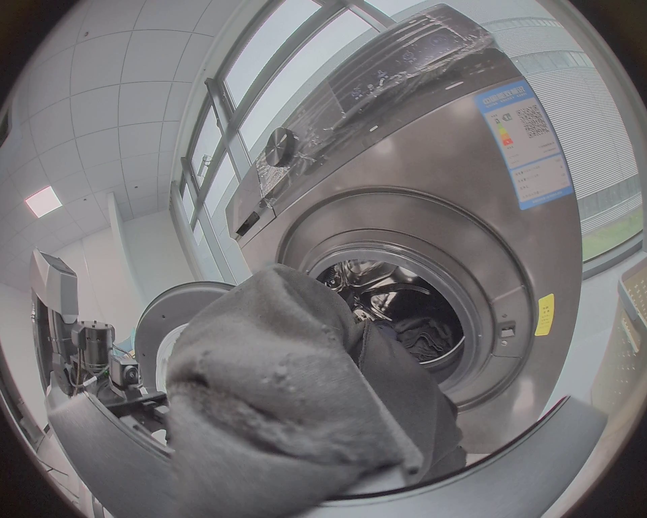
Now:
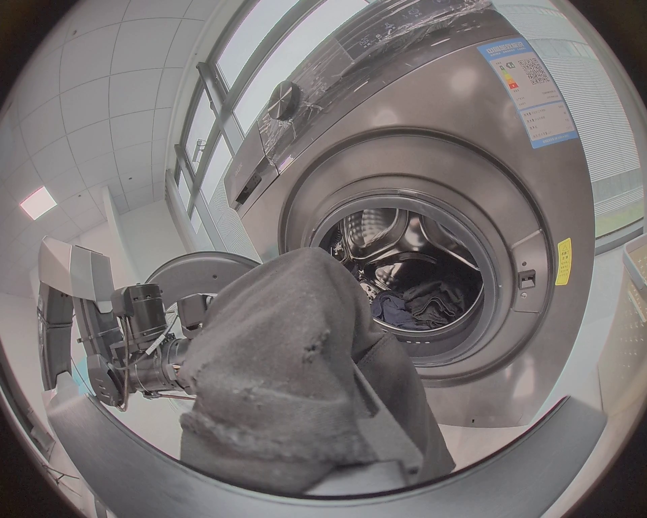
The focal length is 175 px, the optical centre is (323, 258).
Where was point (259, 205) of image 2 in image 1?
[258, 240]
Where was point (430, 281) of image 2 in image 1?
[420, 316]
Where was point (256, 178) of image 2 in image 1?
[255, 215]
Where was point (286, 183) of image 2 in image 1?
[281, 226]
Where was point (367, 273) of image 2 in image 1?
[363, 300]
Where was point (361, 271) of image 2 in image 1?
[357, 298]
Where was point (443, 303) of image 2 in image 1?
[431, 338]
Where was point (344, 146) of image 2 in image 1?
[335, 199]
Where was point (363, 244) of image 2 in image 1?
[359, 272]
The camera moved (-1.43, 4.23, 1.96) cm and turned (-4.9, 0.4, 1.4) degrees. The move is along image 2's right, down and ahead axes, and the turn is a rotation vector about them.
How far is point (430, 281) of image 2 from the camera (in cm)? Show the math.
Same point in image 1: (420, 316)
Lens distortion: too large to triangulate
Depth by eye ≈ 34.0 cm
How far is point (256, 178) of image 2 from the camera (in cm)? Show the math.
Same point in image 1: (255, 215)
Lens distortion: too large to triangulate
Depth by eye ≈ 29.8 cm
